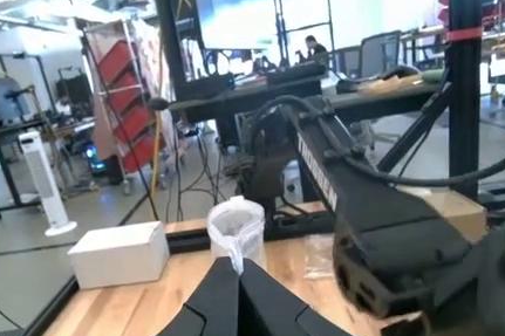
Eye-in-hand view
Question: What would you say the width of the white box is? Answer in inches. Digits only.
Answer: 4.3

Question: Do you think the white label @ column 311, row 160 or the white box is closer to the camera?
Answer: white label

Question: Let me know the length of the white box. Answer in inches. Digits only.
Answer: 7.1

